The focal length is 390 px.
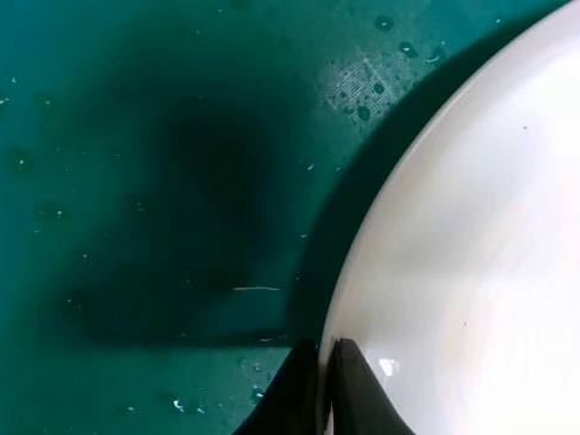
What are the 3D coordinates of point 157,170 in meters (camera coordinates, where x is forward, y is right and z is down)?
(0.090, -0.029, -0.010)

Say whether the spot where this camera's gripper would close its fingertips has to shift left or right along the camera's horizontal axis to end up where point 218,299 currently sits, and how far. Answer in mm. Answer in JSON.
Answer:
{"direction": "left", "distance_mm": 25}

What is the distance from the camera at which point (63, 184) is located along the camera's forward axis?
9.0cm

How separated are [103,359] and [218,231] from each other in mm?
43

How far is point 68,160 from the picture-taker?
89 millimetres

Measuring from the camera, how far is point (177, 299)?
0.319ft

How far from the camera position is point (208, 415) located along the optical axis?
0.105 metres

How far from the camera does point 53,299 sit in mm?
96

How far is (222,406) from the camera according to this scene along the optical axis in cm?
10.5

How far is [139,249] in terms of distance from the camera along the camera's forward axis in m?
0.094

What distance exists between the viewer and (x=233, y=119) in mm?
88

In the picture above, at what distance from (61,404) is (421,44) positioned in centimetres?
12.2

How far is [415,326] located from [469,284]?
1.8 centimetres

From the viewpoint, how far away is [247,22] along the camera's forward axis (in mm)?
84

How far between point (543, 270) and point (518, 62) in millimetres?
53

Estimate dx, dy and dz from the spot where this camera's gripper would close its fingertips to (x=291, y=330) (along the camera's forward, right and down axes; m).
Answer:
(0.006, -0.007, -0.005)

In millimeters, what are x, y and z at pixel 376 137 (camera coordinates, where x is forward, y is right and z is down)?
(91, 20, -19)

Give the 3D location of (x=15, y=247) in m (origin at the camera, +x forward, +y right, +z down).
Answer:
(0.093, -0.061, 0.007)

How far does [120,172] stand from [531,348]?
0.374ft

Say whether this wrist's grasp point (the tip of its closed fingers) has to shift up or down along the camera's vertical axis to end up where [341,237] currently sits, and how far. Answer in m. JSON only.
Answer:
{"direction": "up", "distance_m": 0.029}

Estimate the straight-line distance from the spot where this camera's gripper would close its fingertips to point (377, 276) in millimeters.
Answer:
24

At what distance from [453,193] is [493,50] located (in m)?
0.035
